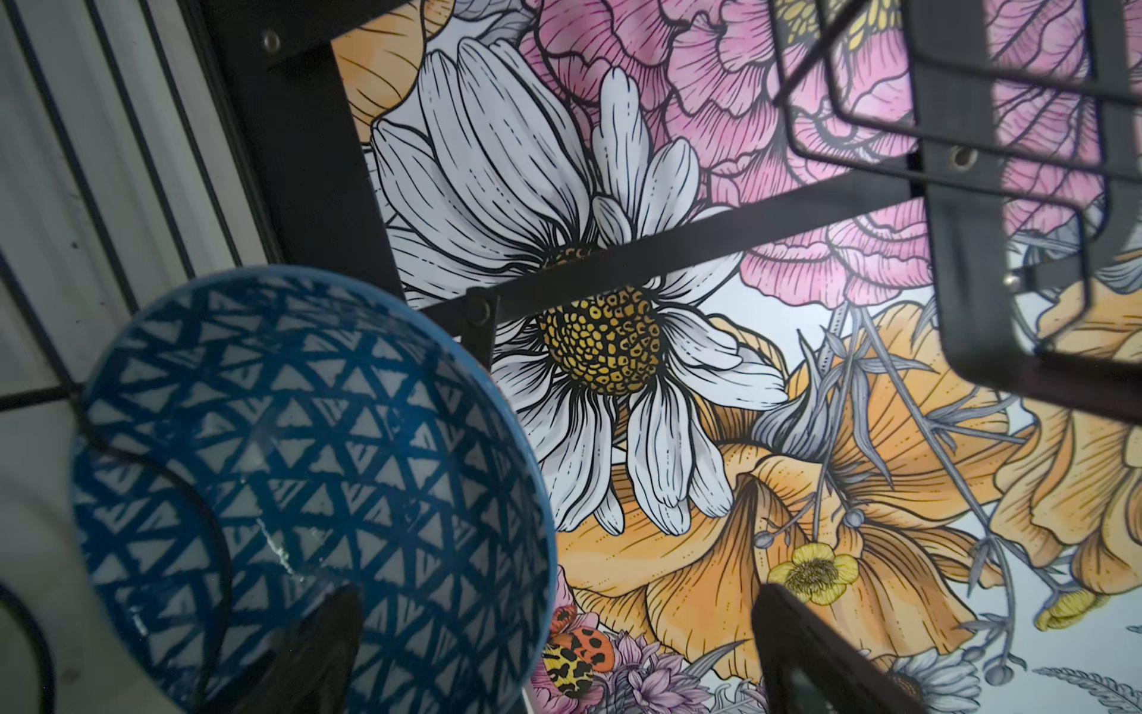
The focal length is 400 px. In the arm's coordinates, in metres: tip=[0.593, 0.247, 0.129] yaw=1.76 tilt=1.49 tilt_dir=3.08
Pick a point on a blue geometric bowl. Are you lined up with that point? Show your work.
Blue geometric bowl: pixel (297, 470)
Where the gripper would land, going straight down: (520, 612)
Error right in the image ~ -0.017 m
Error up in the image ~ 0.044 m
Image right, in the arm's axes = (cos(yaw), sin(yaw)) = (cos(1.76), sin(1.76)) = (-0.188, 0.982)
Image up, in the arm's axes = (-sin(yaw), cos(yaw)) = (-0.982, -0.188)
Move = error right * image right + error up * image up = -0.017 * (-0.188, 0.982) + 0.044 * (-0.982, -0.188) = (-0.040, -0.025) m
New position = tip + move = (0.593, 0.247) + (-0.040, -0.025) = (0.553, 0.222) m
Distance to move = sqrt((-0.040)**2 + (-0.025)**2) = 0.047 m
Lined up (within 0.02 m)? 0.047 >= 0.02, so no
